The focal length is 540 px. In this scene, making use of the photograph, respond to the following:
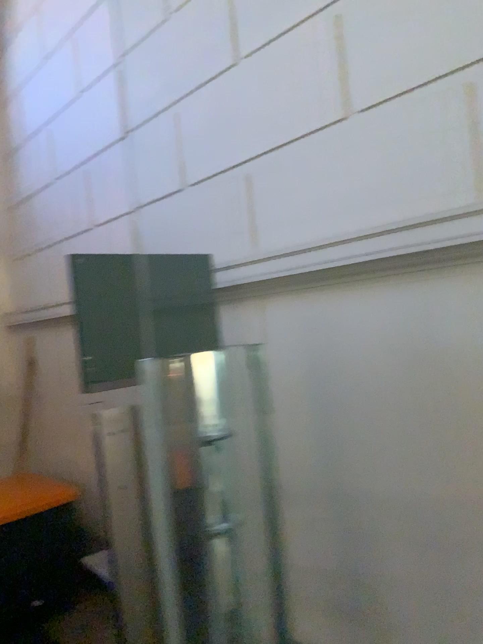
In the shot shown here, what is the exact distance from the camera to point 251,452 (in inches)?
84.1

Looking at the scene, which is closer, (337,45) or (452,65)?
(452,65)

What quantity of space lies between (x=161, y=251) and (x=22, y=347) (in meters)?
1.79

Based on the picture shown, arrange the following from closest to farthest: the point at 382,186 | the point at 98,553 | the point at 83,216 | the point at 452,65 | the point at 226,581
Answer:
the point at 452,65
the point at 382,186
the point at 98,553
the point at 226,581
the point at 83,216

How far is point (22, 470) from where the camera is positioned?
3.73 meters

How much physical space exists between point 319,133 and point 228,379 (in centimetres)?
100

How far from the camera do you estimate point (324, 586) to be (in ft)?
6.37

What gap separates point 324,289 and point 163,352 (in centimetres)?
64

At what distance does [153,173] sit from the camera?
2615 mm

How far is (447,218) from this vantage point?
150cm

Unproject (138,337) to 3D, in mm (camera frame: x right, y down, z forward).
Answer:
(-314, 68, 1653)

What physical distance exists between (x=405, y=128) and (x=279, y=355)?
2.96 feet

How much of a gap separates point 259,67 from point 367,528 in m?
1.76

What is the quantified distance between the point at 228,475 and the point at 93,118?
211 centimetres

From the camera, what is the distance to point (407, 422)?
1.71 m

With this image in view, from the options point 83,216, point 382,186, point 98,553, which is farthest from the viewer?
point 83,216

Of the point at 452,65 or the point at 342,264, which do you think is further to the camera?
the point at 342,264

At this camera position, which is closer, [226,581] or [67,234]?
[226,581]

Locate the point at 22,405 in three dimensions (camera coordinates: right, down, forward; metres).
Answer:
(-1.54, 0.64, 3.80)

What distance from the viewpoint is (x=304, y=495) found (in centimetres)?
196

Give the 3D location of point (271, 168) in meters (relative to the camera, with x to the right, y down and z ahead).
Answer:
(0.12, -0.58, 2.12)

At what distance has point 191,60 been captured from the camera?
2.41 metres

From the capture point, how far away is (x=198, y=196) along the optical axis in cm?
236
